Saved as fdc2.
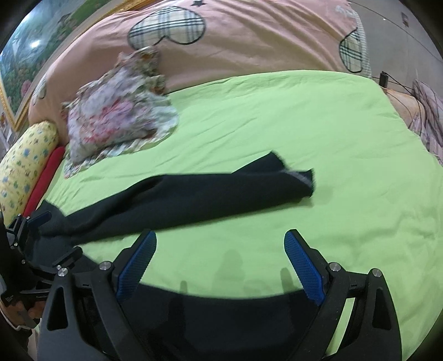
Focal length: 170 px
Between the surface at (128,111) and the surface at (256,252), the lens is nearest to the surface at (256,252).
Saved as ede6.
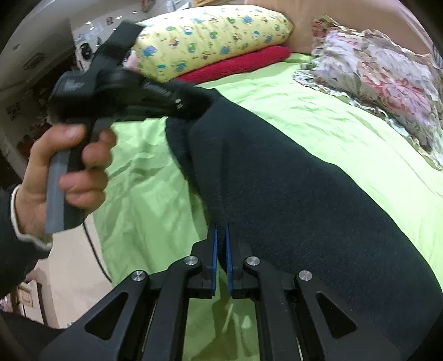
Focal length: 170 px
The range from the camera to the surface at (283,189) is 5.7 inches.
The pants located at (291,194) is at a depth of 5.5 inches.
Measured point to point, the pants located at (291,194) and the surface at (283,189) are 0.3 inches apart.
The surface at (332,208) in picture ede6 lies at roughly 4.8 inches from the camera.
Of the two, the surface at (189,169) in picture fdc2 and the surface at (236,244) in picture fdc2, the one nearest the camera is the surface at (236,244) in picture fdc2.
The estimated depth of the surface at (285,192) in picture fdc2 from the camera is 6.9 inches.
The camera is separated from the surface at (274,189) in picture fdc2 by 7.0 inches.
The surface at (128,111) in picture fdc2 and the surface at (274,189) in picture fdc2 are 14.6 inches apart.
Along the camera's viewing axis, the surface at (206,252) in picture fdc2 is 6.8 inches out.
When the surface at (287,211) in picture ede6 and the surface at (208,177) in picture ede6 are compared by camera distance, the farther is the surface at (208,177) in picture ede6.
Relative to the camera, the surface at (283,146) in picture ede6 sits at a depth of 6.8 inches.
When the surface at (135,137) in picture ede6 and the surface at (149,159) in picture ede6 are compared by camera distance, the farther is the surface at (135,137) in picture ede6.
